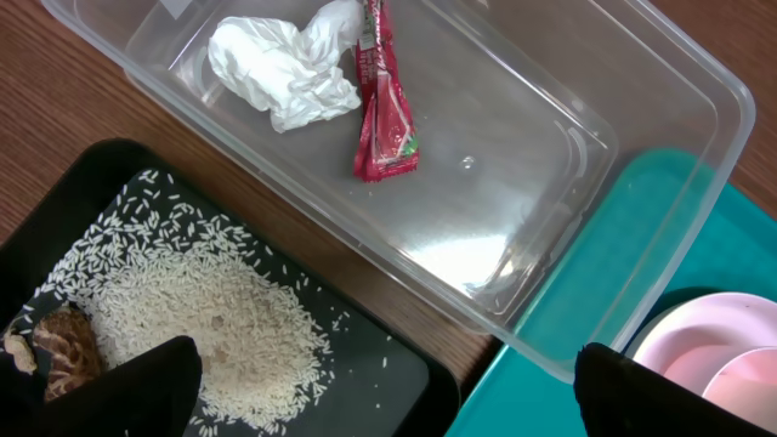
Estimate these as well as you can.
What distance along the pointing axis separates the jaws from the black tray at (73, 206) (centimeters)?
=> 14.3 centimeters
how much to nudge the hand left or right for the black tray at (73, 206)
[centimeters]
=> Left by 19.0 centimeters
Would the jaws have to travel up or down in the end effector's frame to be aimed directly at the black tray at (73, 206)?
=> Down
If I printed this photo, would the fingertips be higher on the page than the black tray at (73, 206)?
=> No
